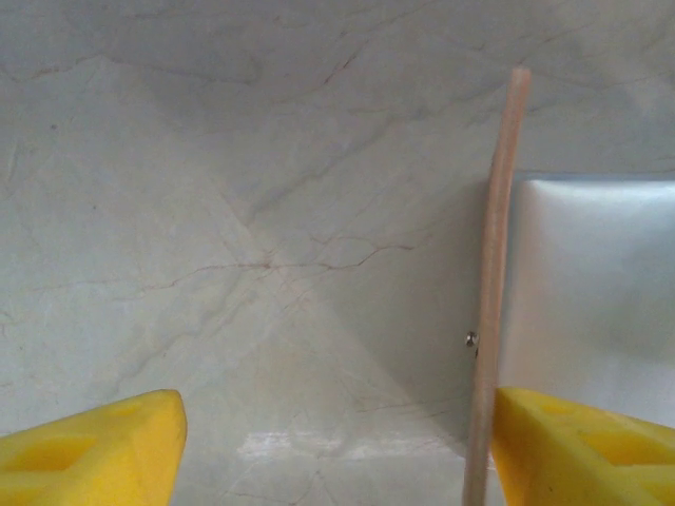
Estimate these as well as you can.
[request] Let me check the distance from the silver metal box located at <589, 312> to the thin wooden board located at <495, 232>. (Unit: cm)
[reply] 4.3 centimetres
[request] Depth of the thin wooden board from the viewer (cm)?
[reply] 14.3 centimetres
